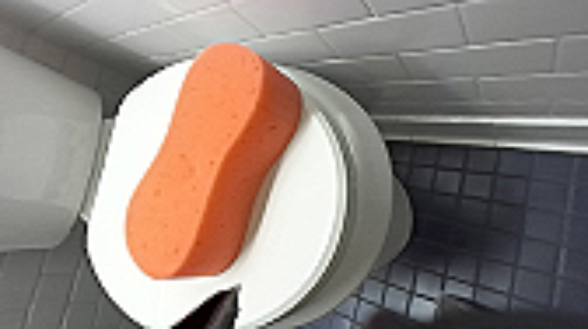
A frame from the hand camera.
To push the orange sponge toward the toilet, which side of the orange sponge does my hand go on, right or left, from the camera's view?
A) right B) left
B
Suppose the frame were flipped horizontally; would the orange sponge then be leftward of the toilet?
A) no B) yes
A
